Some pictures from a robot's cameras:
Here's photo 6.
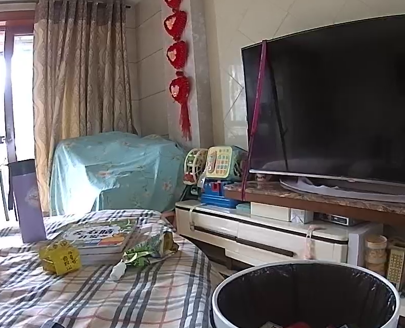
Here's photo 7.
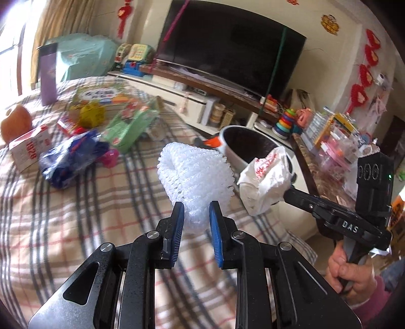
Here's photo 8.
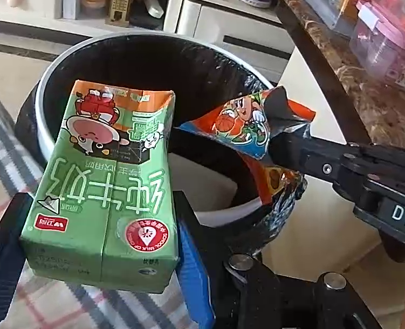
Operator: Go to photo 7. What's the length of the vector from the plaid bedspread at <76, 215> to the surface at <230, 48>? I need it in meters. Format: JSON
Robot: {"estimate_m": 1.42}
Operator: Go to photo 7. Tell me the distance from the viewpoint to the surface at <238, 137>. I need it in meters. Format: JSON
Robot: {"estimate_m": 0.43}
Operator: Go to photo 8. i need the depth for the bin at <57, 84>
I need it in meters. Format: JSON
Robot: {"estimate_m": 0.24}
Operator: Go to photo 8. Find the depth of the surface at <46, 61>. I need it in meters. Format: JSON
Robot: {"estimate_m": 1.00}
